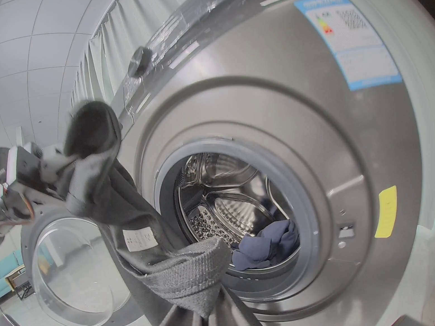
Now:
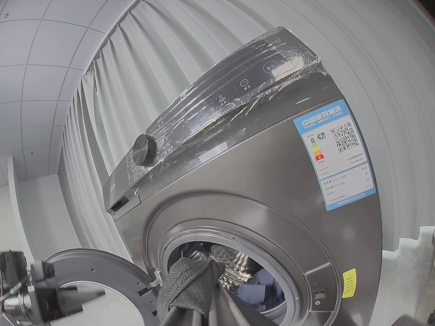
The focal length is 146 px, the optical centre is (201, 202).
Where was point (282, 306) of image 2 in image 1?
[293, 258]
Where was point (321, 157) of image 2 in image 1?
[331, 31]
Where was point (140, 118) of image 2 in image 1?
hidden
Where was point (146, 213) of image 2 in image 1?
[139, 134]
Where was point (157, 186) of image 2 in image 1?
[150, 96]
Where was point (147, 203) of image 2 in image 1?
[140, 121]
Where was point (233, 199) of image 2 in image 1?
[233, 88]
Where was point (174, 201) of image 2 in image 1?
[167, 111]
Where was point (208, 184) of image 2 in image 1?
[204, 74]
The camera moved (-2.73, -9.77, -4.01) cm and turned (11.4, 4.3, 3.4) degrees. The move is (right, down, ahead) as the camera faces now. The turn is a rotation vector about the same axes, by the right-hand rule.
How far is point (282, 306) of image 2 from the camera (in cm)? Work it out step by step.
In image 1: (293, 258)
Lens distortion: too large to triangulate
Depth by eye: about 26.9 cm
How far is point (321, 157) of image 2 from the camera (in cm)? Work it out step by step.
In image 1: (331, 31)
Lens distortion: too large to triangulate
Depth by eye: about 12.7 cm
